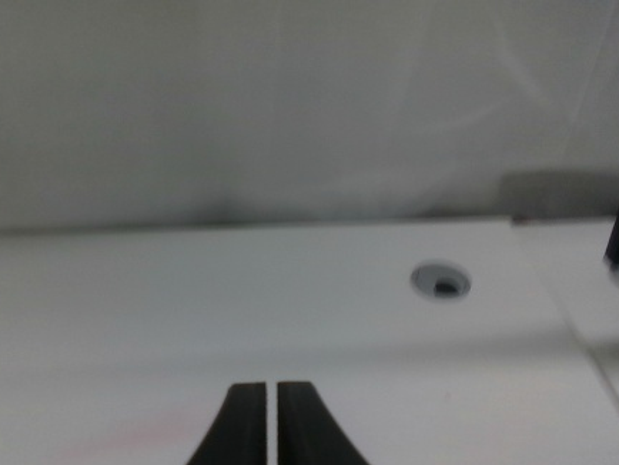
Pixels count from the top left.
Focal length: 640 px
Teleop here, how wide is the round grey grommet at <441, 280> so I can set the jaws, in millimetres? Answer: 57
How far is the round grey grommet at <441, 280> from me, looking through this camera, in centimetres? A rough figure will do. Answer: 64
